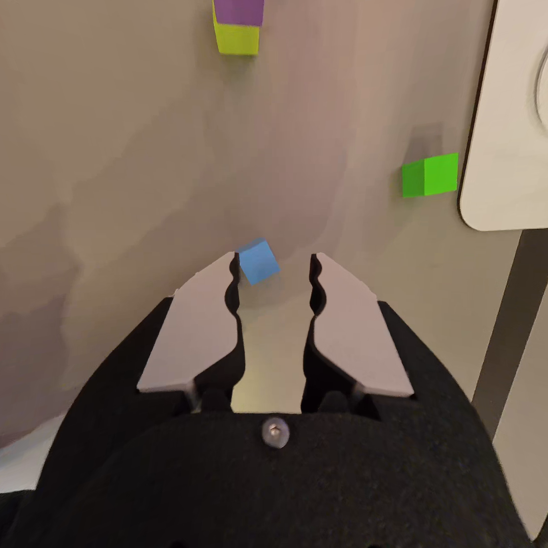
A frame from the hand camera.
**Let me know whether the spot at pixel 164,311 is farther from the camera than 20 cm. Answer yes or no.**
No.

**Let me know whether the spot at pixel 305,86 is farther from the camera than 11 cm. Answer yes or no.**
Yes.

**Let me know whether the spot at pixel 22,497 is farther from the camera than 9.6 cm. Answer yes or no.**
Yes.

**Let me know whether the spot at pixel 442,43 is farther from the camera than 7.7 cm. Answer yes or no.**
Yes.

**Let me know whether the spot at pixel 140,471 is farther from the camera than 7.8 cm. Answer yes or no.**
No.

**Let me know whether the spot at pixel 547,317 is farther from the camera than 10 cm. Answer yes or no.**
Yes.

